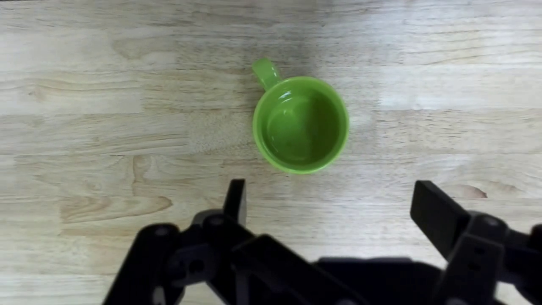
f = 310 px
**Question:** depth of the spot at x=365, y=109
(Unit: m) A rough figure will do.
**Answer:** 0.36 meters

**Question:** Give me the direct distance from the mug seen at x=300, y=127 to the spot at x=527, y=237. (Unit: m) A rough figure will do.
**Answer:** 0.24 meters

**Question:** Please tell me the depth of the mug seen at x=300, y=127 as seen from the camera. (Unit: m) A rough figure will do.
**Answer:** 0.34 meters

